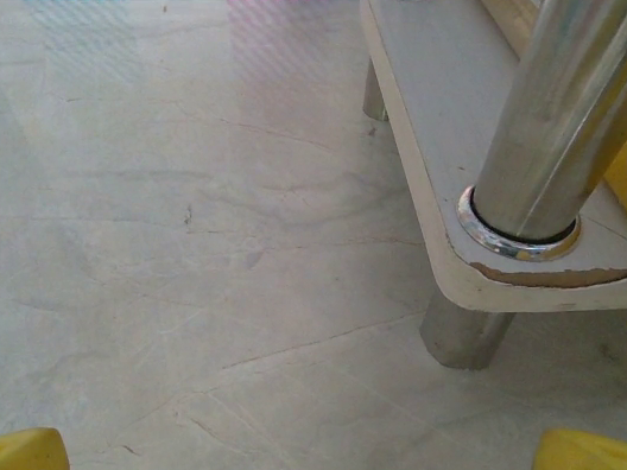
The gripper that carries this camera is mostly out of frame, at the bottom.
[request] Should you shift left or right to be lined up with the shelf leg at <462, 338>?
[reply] right
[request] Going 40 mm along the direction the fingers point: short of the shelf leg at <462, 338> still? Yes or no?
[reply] Yes.
